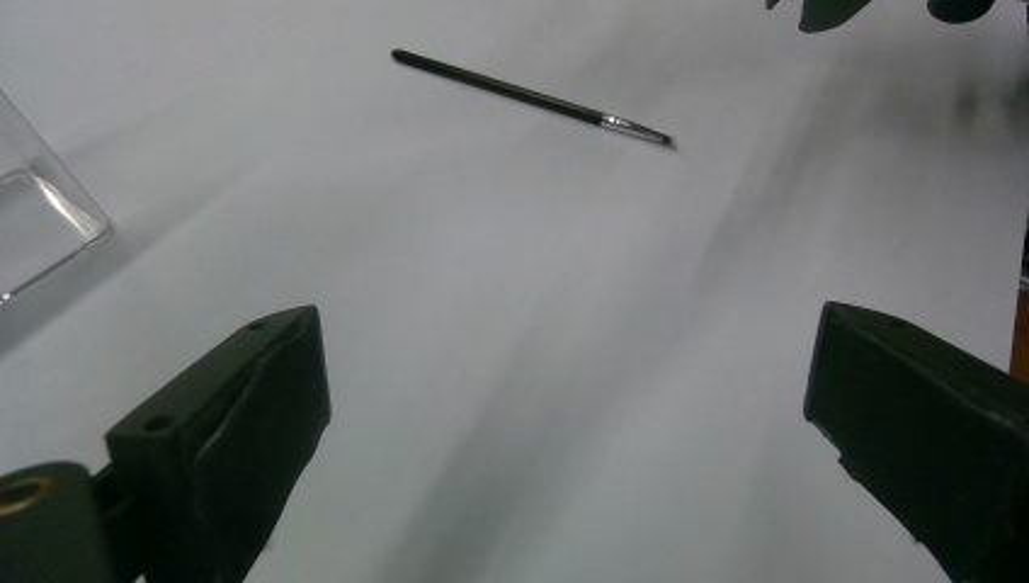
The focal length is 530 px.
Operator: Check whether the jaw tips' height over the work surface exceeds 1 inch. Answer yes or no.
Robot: Yes.
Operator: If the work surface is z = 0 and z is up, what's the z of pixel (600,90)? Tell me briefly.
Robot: Its height is 0.0 inches.
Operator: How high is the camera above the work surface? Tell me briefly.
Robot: It's 6.5 inches up.
